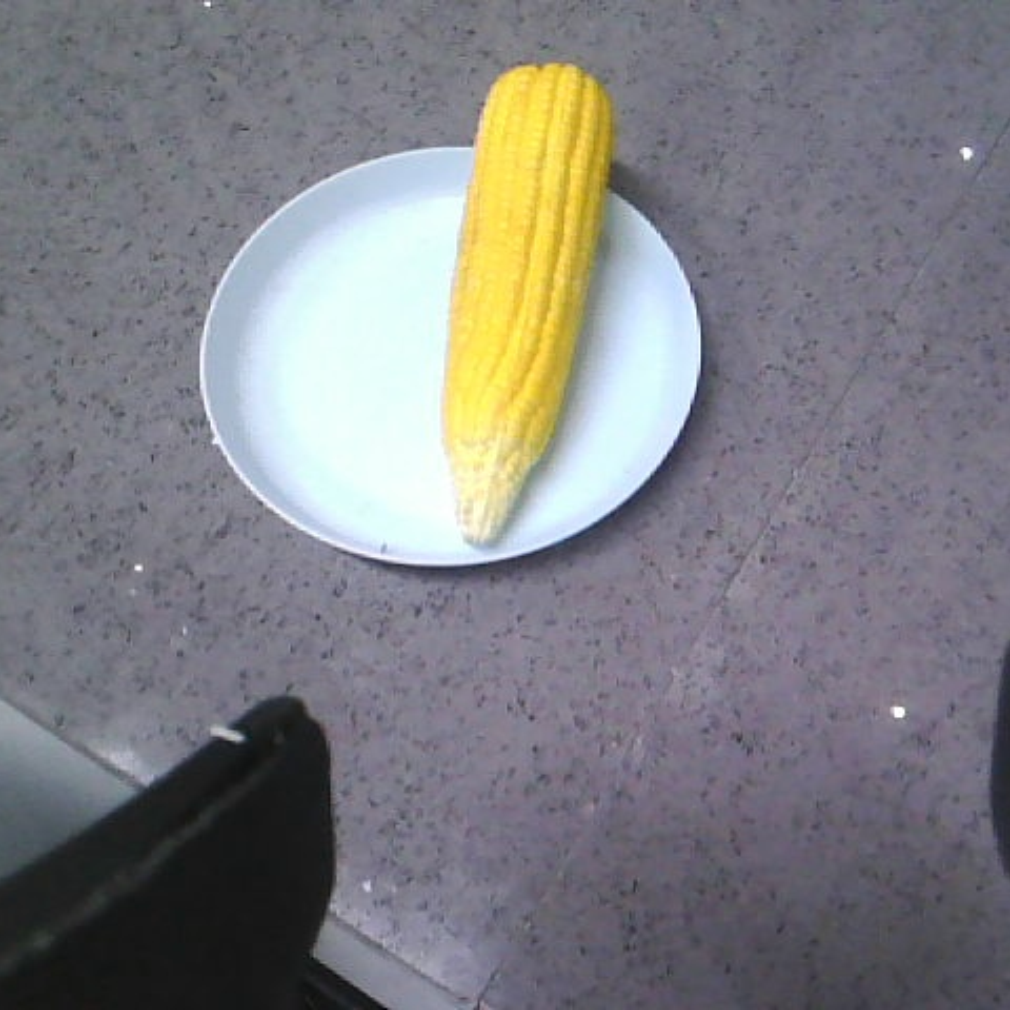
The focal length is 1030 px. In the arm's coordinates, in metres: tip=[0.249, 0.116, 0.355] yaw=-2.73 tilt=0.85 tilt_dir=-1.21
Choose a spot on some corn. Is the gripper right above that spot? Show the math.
Corn: pixel (546, 125)
Going straight down, the gripper lands at: (635, 939)
Offset right in the image ≈ -0.032 m
Offset up in the image ≈ 0.268 m
Image right, in the arm's axes = (cos(yaw), sin(yaw)) = (cos(-2.73), sin(-2.73)) = (-0.916, -0.400)
Image up, in the arm's axes = (-sin(yaw), cos(yaw)) = (0.400, -0.916)
Move = offset right * image right + offset up * image up = -0.032 * (-0.916, -0.400) + 0.268 * (0.400, -0.916) = (0.137, -0.233) m
Target = tip + move = (0.249, 0.116) + (0.137, -0.233) = (0.386, -0.117) m
Length of the move = sqrt(0.137^2 + (-0.233)^2) = 0.270 m
Lined up (within 0.02 m)? 0.270 >= 0.02, so no
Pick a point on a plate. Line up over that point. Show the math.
Plate: pixel (327, 316)
Going straight down, the gripper lands at: (635, 939)
Offset right in the image ≈ -0.120 m
Offset up in the image ≈ 0.227 m
Image right, in the arm's axes = (cos(yaw), sin(yaw)) = (cos(-2.73), sin(-2.73)) = (-0.916, -0.400)
Image up, in the arm's axes = (-sin(yaw), cos(yaw)) = (0.400, -0.916)
Move = offset right * image right + offset up * image up = -0.120 * (-0.916, -0.400) + 0.227 * (0.400, -0.916) = (0.201, -0.160) m
Target = tip + move = (0.249, 0.116) + (0.201, -0.160) = (0.450, -0.044) m
Length of the move = sqrt(0.201^2 + (-0.160)^2) = 0.257 m
Lined up before moving (within 0.02 m)? 0.257 >= 0.02, so no
